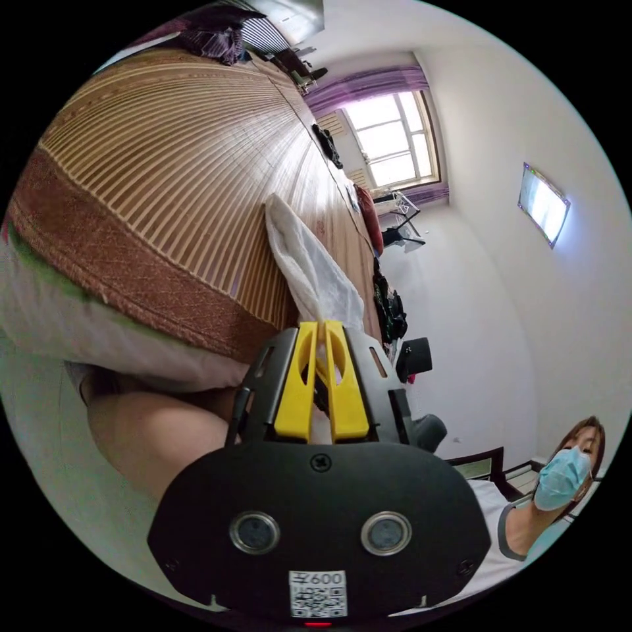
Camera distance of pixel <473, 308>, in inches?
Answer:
142.4 inches.
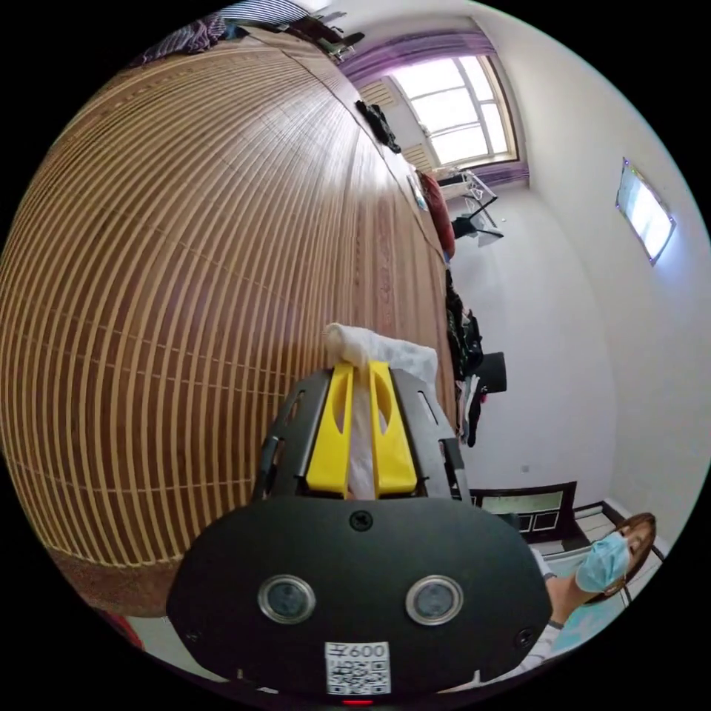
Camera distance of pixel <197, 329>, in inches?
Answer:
5.7 inches.
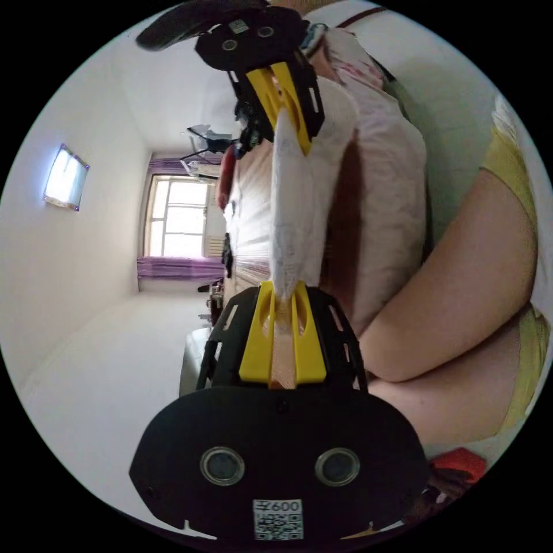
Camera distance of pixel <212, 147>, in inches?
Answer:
109.4 inches.
